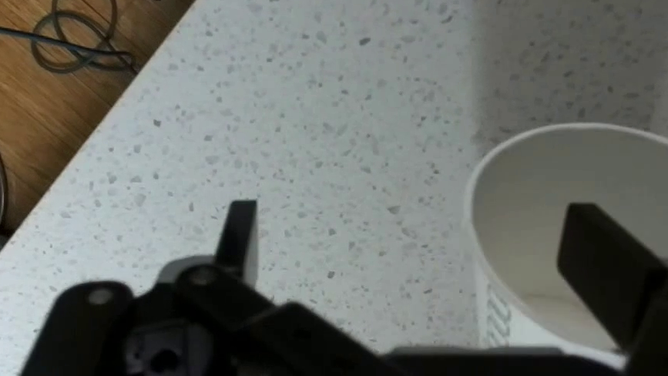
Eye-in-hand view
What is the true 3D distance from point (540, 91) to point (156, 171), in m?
approx. 0.159 m
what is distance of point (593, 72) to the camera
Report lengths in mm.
approx. 218 mm
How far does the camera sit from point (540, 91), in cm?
approx. 22.1 cm
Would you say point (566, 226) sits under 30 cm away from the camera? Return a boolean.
true
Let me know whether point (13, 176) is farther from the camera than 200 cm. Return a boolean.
false
